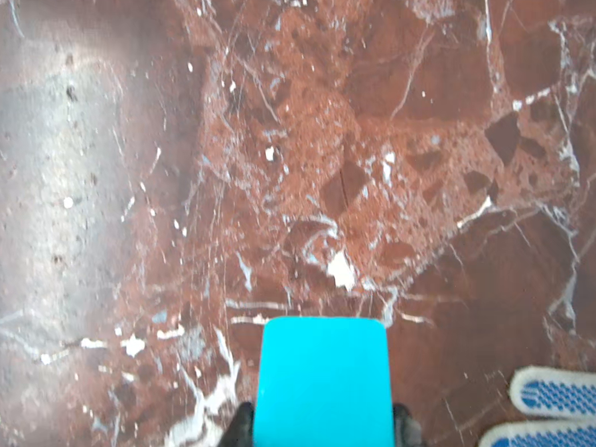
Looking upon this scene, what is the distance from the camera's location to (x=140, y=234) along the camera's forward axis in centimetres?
22.5

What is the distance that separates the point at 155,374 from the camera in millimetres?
229

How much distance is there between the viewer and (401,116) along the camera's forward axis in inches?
9.13

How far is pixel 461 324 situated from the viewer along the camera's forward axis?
0.240 m

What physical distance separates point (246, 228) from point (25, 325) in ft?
0.423

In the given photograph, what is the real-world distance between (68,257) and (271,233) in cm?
11.2

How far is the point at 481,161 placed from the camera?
0.776 feet

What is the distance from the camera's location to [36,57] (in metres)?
0.217

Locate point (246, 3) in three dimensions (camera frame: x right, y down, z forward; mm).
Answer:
(-30, -121, 223)

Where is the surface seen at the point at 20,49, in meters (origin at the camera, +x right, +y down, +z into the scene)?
(-0.152, -0.091, 0.216)

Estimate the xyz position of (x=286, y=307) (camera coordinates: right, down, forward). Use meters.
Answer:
(-0.006, 0.046, 0.232)

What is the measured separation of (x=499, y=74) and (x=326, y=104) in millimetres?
113

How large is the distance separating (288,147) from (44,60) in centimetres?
14.1

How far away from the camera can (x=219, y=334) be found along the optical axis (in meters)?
0.230

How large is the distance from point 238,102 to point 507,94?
16.9 centimetres

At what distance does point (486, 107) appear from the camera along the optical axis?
0.235 meters

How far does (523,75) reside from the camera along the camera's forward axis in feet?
0.774

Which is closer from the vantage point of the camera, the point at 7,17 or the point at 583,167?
the point at 7,17

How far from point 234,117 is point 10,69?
12.2 centimetres
